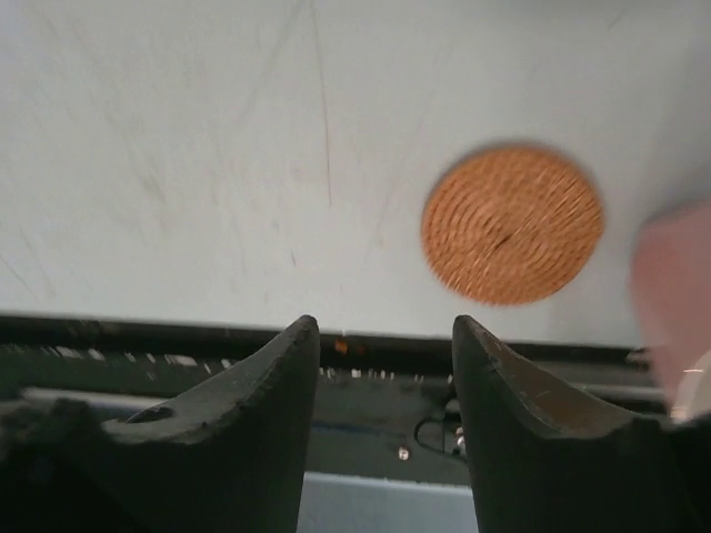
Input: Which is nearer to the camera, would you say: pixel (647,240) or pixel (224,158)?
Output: Measured from the camera, the closer of pixel (647,240) and pixel (224,158) is pixel (647,240).
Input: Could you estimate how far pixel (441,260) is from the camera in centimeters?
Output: The estimated depth of pixel (441,260) from the camera is 28.6 cm.
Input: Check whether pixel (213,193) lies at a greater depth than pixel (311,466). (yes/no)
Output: no
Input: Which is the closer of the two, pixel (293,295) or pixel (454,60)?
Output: Of pixel (293,295) and pixel (454,60), nearest the camera position is pixel (454,60).
